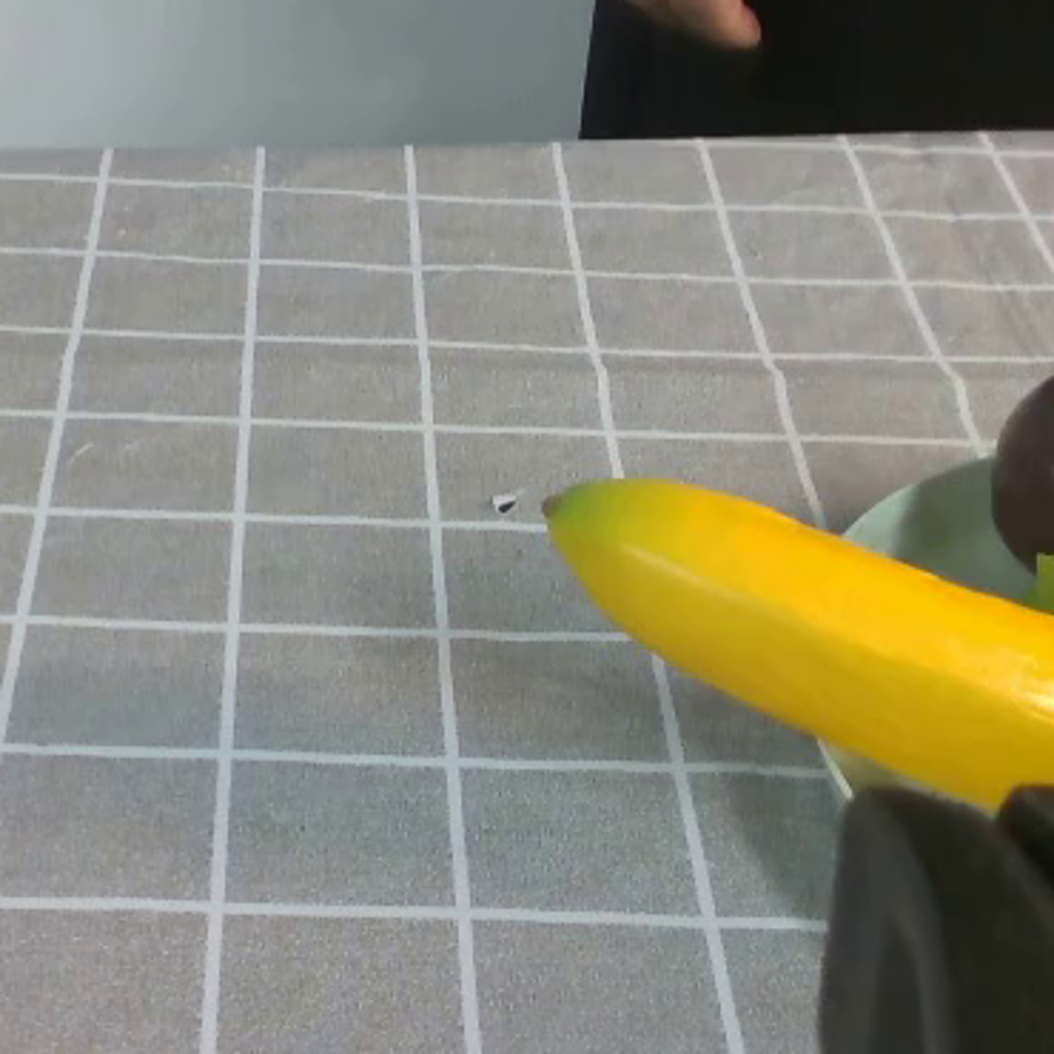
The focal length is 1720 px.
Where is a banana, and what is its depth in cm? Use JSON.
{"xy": [841, 659], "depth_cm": 32.8}
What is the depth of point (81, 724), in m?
0.37
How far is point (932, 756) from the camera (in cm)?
32.9
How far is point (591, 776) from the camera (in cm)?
36.6
